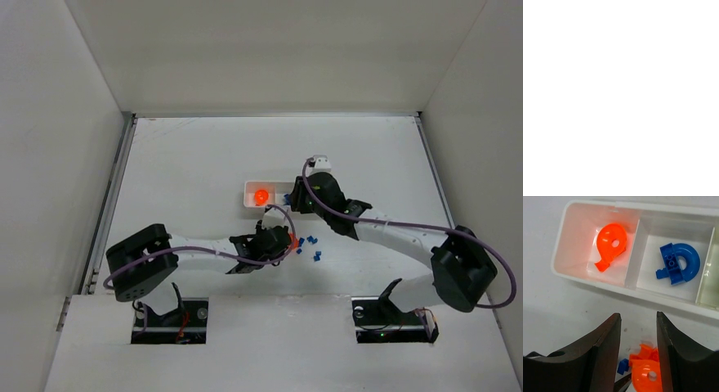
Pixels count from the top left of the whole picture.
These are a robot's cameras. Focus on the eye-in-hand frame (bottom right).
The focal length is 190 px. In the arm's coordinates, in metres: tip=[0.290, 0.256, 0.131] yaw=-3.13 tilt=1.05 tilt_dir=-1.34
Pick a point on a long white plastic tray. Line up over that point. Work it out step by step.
Long white plastic tray: pixel (659, 299)
Spot straight below the gripper: (670, 317)
Gap right in the picture ≈ 0.003 m
Gap up in the picture ≈ 0.017 m
Picture right, in the arm's axes = (cos(yaw), sin(yaw)) = (cos(-3.13), sin(-3.13)) = (-1.000, -0.012)
Picture up, in the arm's axes = (-sin(yaw), cos(yaw)) = (0.012, -1.000)
Move = gap right × picture right + gap up × picture up = 0.003 × (-1.000, -0.012) + 0.017 × (0.012, -1.000) = (-0.003, -0.017) m
New position = tip + move = (0.290, 0.256) + (-0.003, -0.017) = (0.287, 0.239) m
Distance to move = √((-0.003)² + (-0.017)²) = 0.017 m
Lined up to begin with (within 0.02 m)? 0.017 < 0.02, so yes
